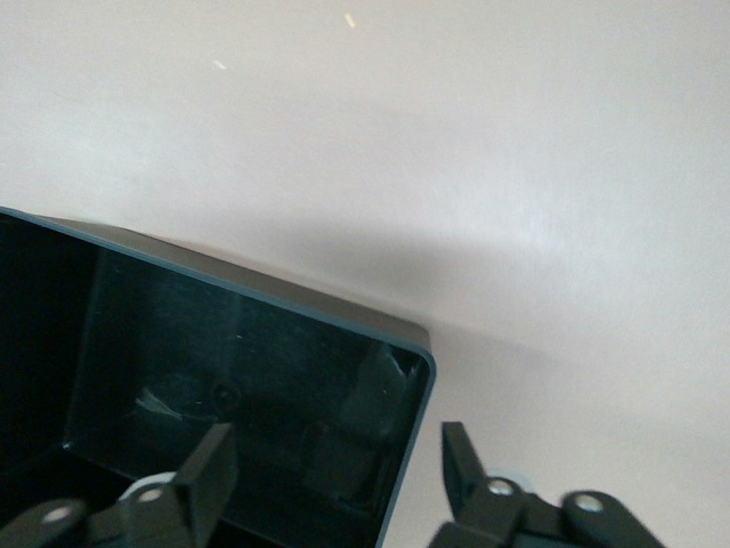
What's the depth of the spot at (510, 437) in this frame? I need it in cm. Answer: 33.1 centimeters
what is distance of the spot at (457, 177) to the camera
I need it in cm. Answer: 32.6 centimeters
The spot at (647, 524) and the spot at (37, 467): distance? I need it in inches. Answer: 18.2 inches
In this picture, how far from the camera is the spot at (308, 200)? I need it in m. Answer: 0.352 meters
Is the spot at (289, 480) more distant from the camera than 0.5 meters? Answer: nope
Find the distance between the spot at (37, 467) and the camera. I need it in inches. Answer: 13.5 inches
